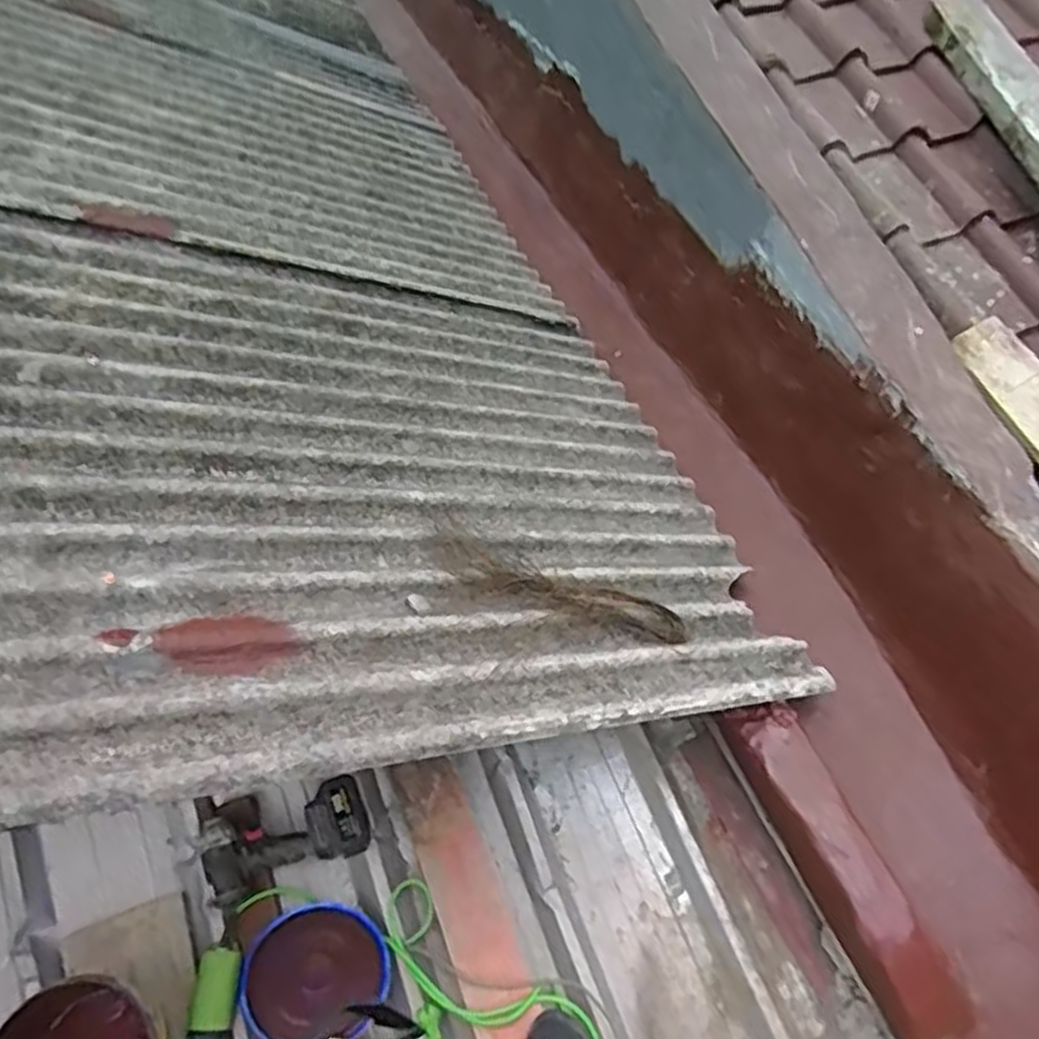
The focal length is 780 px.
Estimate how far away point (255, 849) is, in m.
1.216
